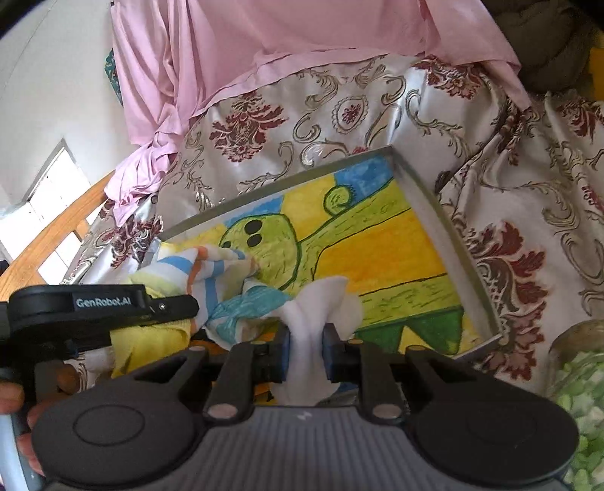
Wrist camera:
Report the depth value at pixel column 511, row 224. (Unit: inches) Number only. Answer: 8.6
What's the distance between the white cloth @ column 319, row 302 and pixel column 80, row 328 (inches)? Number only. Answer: 5.2
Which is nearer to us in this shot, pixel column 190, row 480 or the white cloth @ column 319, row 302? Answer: pixel column 190, row 480
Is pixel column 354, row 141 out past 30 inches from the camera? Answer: no
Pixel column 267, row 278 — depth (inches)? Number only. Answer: 11.2
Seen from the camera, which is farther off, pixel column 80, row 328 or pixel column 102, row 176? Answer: pixel column 102, row 176
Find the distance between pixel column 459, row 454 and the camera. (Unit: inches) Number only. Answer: 1.4
